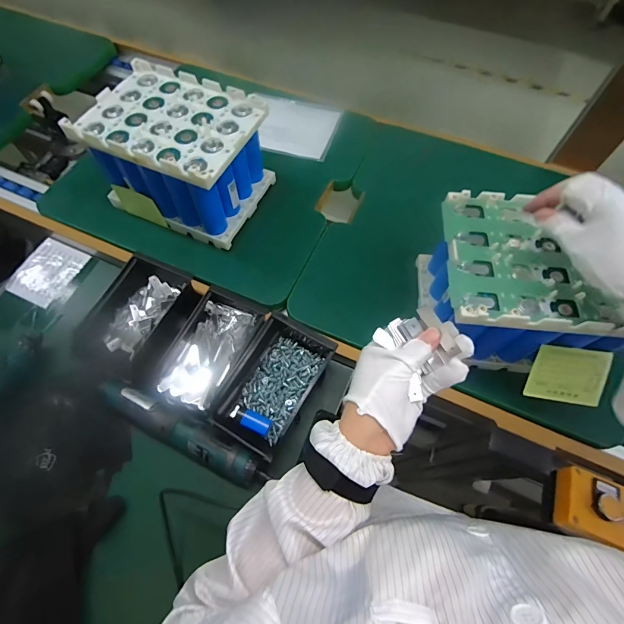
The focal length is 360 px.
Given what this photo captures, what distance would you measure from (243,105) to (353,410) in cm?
48.2

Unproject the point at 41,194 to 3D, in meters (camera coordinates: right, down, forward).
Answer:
(-0.520, -0.226, 0.684)

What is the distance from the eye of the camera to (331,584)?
258 millimetres

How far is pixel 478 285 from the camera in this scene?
0.40 meters

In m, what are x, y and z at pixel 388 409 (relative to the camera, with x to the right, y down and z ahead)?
(0.066, 0.084, 0.307)

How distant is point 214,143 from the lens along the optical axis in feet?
1.64

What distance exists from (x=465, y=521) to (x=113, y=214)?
70.1cm

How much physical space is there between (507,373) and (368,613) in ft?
1.26

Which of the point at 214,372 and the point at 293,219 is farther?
the point at 293,219

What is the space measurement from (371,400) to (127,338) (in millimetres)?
415

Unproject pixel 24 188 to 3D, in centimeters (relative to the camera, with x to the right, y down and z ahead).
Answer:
(-56.0, -24.0, 69.5)

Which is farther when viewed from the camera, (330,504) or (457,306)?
(457,306)

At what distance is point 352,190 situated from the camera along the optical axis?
68.8 centimetres

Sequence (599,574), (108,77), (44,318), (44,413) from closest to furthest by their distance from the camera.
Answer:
(599,574) < (44,413) < (44,318) < (108,77)

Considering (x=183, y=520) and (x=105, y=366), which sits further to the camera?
(x=105, y=366)

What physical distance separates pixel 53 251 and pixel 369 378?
638 mm

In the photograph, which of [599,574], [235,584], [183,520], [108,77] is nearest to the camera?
[599,574]

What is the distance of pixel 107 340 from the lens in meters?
0.54

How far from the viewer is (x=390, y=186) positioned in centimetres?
71.7

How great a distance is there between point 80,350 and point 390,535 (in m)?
0.49

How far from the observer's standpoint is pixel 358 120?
0.73 m

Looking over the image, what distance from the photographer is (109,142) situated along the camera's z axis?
48.5 centimetres

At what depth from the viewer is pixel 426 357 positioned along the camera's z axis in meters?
0.33
